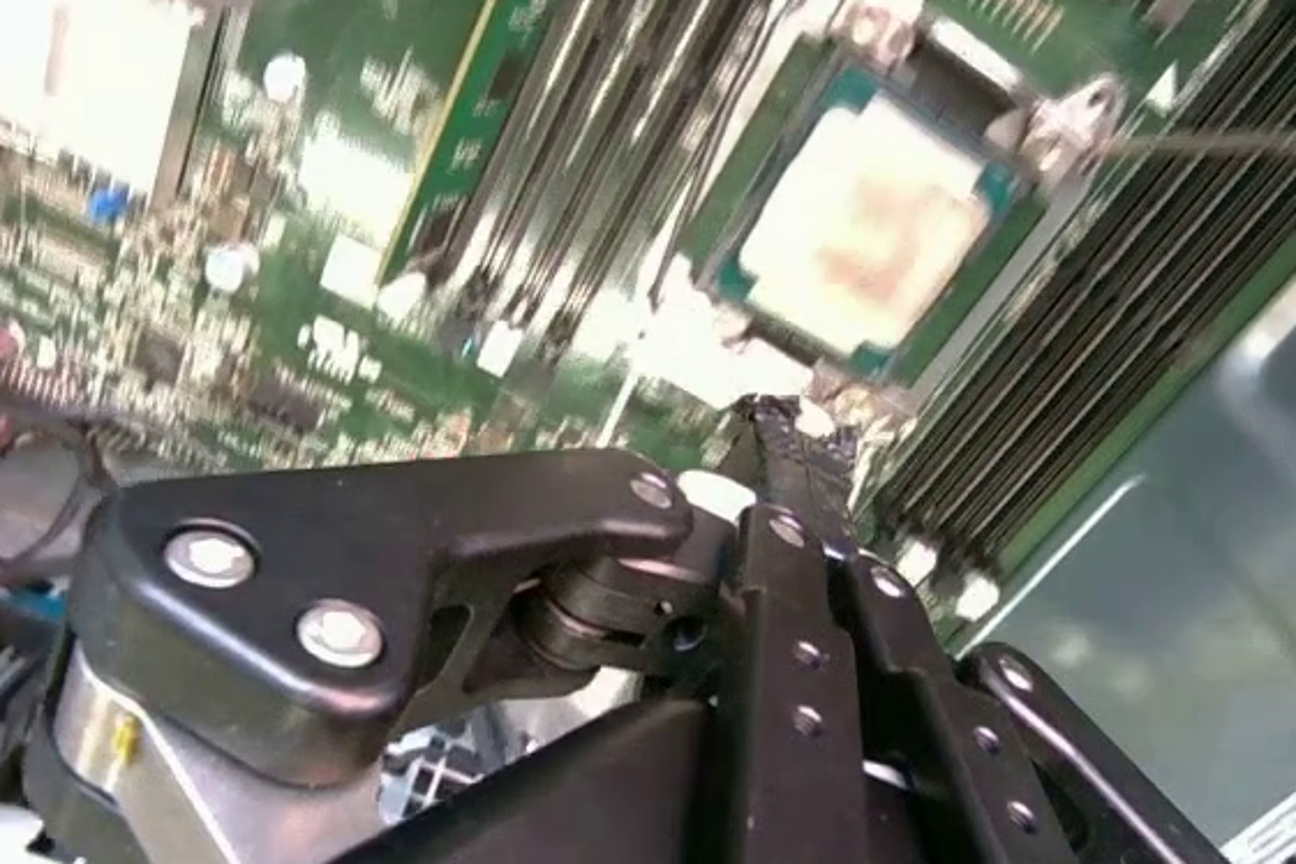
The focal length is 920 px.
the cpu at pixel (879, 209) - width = 4 cm
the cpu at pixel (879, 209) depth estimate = 19 cm
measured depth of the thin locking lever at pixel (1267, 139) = 19 cm
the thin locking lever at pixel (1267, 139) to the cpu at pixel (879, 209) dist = 8 cm
